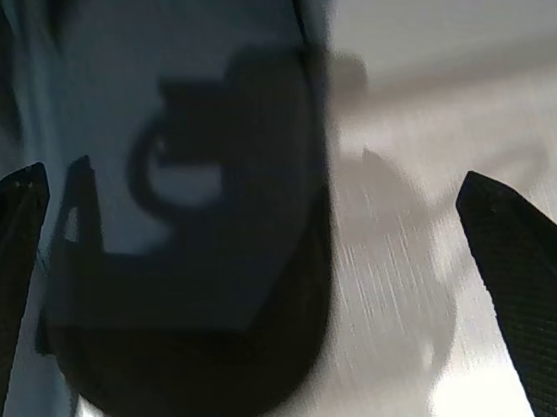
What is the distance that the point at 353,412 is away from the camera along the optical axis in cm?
25.0

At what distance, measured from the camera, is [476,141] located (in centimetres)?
27.2

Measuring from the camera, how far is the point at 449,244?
26.6cm

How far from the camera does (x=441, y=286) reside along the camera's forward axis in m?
0.265

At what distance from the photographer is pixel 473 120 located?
27.2 centimetres

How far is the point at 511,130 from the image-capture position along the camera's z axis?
27.8 centimetres

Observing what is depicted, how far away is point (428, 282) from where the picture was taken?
0.263 m

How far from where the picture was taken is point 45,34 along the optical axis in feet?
0.473

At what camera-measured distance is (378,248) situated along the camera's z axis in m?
0.257
